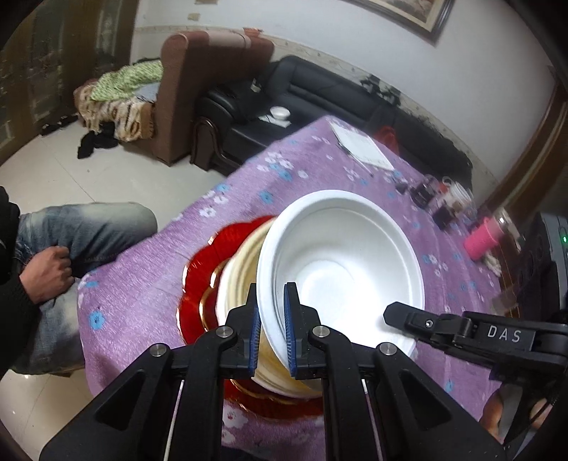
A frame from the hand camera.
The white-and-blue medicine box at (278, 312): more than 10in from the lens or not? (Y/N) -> No white-and-blue medicine box in view.
Can you see the white foam bowl? (Y/N) -> Y.
